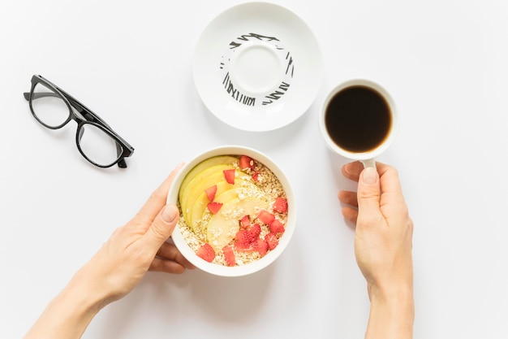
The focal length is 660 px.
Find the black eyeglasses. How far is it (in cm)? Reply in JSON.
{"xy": [86, 119], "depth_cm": 73.5}
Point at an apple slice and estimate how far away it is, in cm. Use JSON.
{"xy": [219, 197], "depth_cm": 67.4}
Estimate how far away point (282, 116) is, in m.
0.73
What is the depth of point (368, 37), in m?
0.74
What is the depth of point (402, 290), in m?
0.67
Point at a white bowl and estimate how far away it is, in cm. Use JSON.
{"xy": [271, 253], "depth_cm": 67.2}
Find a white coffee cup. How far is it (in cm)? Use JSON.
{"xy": [359, 120], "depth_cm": 69.5}
